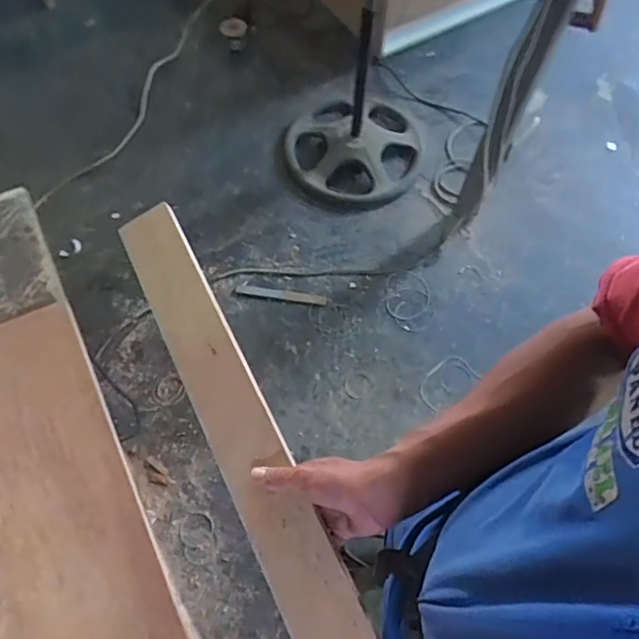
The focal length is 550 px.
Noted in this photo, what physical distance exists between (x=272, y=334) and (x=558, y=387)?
1140mm

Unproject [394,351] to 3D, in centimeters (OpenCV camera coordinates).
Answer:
(20.9, 8.9, 152.5)

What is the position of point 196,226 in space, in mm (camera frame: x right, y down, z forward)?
(-383, -288, 1699)

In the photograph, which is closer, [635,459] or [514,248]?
[635,459]

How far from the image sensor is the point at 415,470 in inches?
18.79

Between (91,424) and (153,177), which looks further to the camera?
(153,177)

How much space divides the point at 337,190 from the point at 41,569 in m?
1.387

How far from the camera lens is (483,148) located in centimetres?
151.6

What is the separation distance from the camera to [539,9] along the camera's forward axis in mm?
1027

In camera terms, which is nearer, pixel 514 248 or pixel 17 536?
pixel 17 536

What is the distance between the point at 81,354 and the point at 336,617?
412mm

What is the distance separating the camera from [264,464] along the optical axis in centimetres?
55.1

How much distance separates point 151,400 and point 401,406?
2.221 feet

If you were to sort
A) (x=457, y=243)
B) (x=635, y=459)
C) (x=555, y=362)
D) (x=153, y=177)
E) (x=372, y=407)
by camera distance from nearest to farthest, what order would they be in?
(x=635, y=459)
(x=555, y=362)
(x=372, y=407)
(x=457, y=243)
(x=153, y=177)

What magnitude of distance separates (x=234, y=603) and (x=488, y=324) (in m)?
0.984

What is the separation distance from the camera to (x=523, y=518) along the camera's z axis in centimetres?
34.8

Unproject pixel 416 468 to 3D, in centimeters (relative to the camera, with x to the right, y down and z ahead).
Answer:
(8.5, 13.0, 47.7)

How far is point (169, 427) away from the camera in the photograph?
56.08 inches

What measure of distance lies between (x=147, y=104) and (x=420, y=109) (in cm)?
95.4

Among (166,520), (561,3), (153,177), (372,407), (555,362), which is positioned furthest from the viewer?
(153,177)

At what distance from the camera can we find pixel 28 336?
65.8 centimetres

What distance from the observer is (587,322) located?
453 mm

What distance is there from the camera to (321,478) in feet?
1.620
